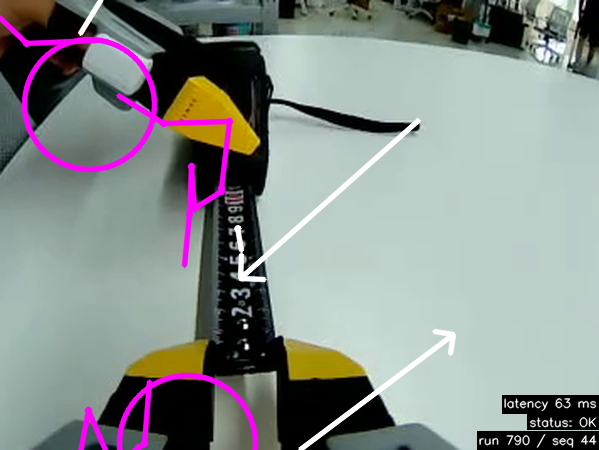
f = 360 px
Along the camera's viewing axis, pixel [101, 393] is 0.12 m out.
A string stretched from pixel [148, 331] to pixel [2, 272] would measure 0.10 m.
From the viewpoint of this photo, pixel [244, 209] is 0.18 m away.
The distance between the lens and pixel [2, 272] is 0.15 m.
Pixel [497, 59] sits 0.57 m from the camera.
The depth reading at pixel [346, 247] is 0.20 m.
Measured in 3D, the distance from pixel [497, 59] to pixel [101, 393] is 0.76 m.
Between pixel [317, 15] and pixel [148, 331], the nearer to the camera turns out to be pixel [148, 331].
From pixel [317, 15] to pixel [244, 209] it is 4.37 m.
